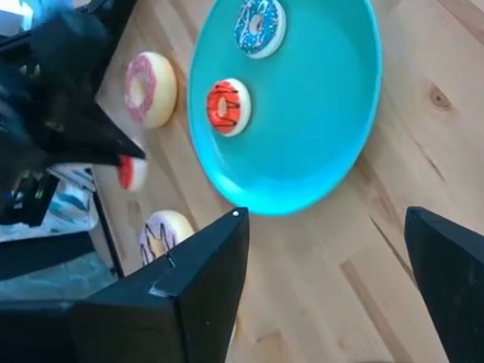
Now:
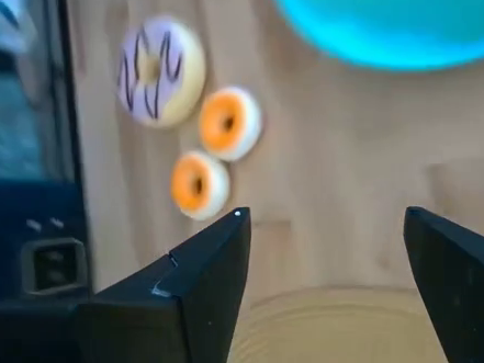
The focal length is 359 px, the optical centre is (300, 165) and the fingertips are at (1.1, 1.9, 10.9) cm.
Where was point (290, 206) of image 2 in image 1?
[275, 318]
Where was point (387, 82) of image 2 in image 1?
[299, 214]
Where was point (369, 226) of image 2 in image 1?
[326, 319]
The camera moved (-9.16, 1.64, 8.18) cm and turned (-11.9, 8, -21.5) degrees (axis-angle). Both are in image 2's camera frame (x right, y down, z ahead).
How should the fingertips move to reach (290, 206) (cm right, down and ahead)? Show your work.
Match in image 1: (275, 318)
Lens distortion: small
Corrected for the turn = (275, 318) rotated by (11.9, -8, 21.5) degrees = (188, 213)
Shift in x = 188 - 290 = -102 px
Pixels from centre = 188 - 300 = -112 px
Depth = (focal length * move right - pixels from centre * move ahead) / shift = (359 * (-9.16) - (-112) * 8.18) / (-102) = (-3288.44 - (-916.16)) / (-102) = -2372.28 / (-102) = 23.3 cm
Right of the camera = (x - centre x) * depth / focal length = (290 - 300) * 23.3 / 359 = -0.6 cm
Down from the camera = (y - centre y) * depth / focal length = (206 - 165) * 23.3 / 359 = 2.7 cm
From the fingertips = (right, down, depth) - fingertips = (-0.6, 2.7, 23.3) - (1.1, 1.9, 10.9) = (-1.7, 0.8, 12.4) cm
Between the fingers? no
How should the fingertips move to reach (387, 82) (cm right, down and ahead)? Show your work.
Match in image 1: (299, 214)
Lens distortion: small
Corrected for the turn = (299, 214) rotated by (11.9, -8, 21.5) degrees = (246, 128)
Shift in x = 246 - 387 = -141 px
Pixels from centre = 246 - 300 = -54 px
Depth = (focal length * move right - pixels from centre * move ahead) / shift = (359 * (-9.16) - (-54) * 8.18) / (-141) = (-3288.44 - (-441.72)) / (-141) = -2846.72 / (-141) = 20.2 cm
Right of the camera = (x - centre x) * depth / focal length = (387 - 300) * 20.2 / 359 = 4.9 cm
Down from the camera = (y - centre y) * depth / focal length = (82 - 165) * 20.2 / 359 = -4.7 cm
From the fingertips = (right, down, depth) - fingertips = (4.9, -4.7, 20.2) - (1.1, 1.9, 10.9) = (3.8, -6.6, 9.3) cm
Between the fingers? no
